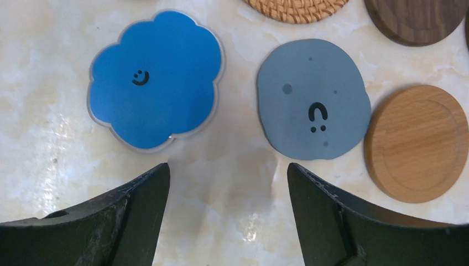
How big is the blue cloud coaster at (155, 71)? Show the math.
Physical span ≈ 8.6 cm
Edges: (109, 126), (212, 33)
Span in pixels = sqrt((212 - 109)^2 + (126 - 33)^2) = 139 px
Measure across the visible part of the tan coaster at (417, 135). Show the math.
Physical span ≈ 8.9 cm
Edges: (416, 86), (416, 202)
Span in pixels = 202 - 86 = 116 px
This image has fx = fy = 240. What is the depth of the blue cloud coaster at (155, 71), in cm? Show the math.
Distance from the camera = focal length * physical span / span in pixels = 240 * 8.6 / 139 = 14.8 cm
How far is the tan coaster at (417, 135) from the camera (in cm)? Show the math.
Distance from the camera = focal length * physical span / span in pixels = 240 * 8.9 / 116 = 18.4 cm
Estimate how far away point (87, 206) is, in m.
0.080
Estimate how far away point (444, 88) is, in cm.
18.8
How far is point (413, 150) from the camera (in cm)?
18.0
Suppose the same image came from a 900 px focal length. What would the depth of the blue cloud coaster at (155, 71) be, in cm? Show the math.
Distance from the camera = focal length * physical span / span in pixels = 900 * 8.6 / 139 = 55.7 cm
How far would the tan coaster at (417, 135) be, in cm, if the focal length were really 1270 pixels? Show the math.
Distance from the camera = focal length * physical span / span in pixels = 1270 * 8.9 / 116 = 97.4 cm
